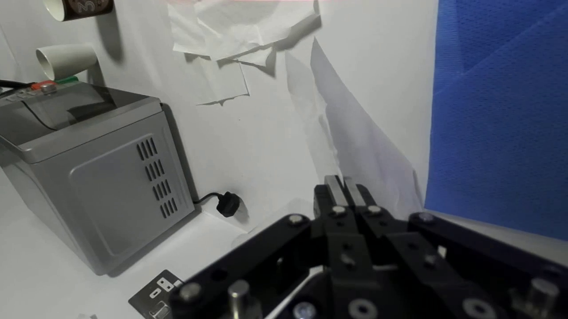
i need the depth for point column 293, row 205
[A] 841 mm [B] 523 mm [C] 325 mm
[B] 523 mm
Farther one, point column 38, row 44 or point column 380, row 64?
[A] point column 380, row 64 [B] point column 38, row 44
[B] point column 38, row 44
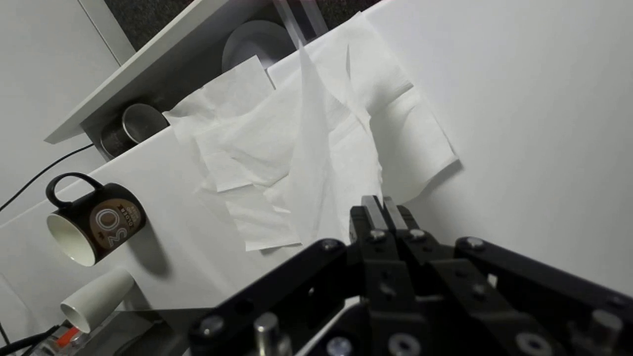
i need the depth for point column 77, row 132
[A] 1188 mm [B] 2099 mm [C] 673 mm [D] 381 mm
[C] 673 mm
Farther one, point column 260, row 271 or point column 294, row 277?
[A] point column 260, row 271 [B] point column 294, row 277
[A] point column 260, row 271
